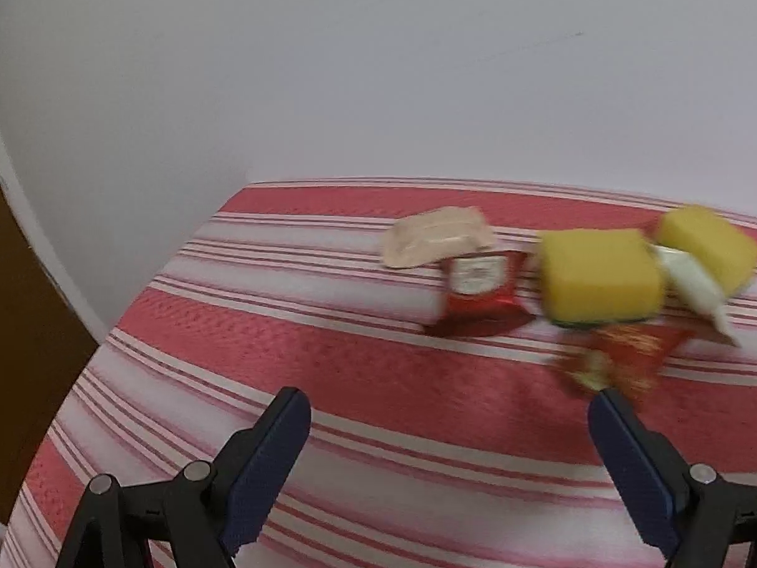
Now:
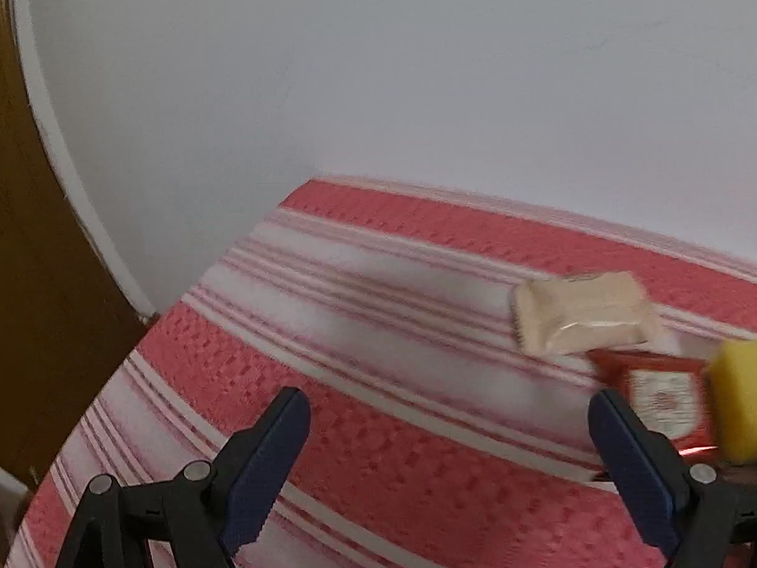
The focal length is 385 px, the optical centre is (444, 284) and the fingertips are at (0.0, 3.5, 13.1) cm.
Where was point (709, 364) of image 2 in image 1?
[536, 255]
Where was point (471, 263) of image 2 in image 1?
[358, 222]
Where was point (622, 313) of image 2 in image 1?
[458, 230]
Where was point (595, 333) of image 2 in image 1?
[439, 247]
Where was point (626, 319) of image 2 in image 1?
[463, 234]
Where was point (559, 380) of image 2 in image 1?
[415, 283]
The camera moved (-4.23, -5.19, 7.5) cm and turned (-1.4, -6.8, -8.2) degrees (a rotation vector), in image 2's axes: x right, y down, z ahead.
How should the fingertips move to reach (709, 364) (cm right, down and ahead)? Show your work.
In image 1: (536, 255)
Lens distortion: too large to triangulate
Estimated depth ≈ 14.6 cm
Right of the camera ≈ 12.3 cm
Down from the camera ≈ 3.7 cm
Offset = (right, down, depth) - fingertips = (12.3, 3.7, 14.6) - (0.0, 3.5, 13.1) = (12.3, 0.2, 1.5) cm
Between the fingers? no
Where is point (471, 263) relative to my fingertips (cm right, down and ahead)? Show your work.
In image 1: (358, 222)
Lens distortion: small
Corrected for the turn = (358, 222) rotated by (1.4, 6.8, 8.2) degrees = (415, 205)
Disparity in y = 205 - 263 = -58 px
Pixels from centre = 205 - 284 = -79 px
Depth = (focal length × move down - pixels from centre × move ahead) / disparity = (385 × (-5.19) - (-79) × 7.5) / (-58) = (-1998.15 - (-592.5)) / (-58) = -1405.65 / (-58) = 24.2 cm
Right of the camera = (x - centre x) × depth / focal length = (471 - 444) × 24.2 / 385 = 1.7 cm
Down from the camera = (y - centre y) × depth / focal length = (263 - 284) × 24.2 / 385 = -1.3 cm
Offset = (right, down, depth) - fingertips = (1.7, -1.3, 24.2) - (0.0, 3.5, 13.1) = (1.7, -4.8, 11.1) cm
Between the fingers? no
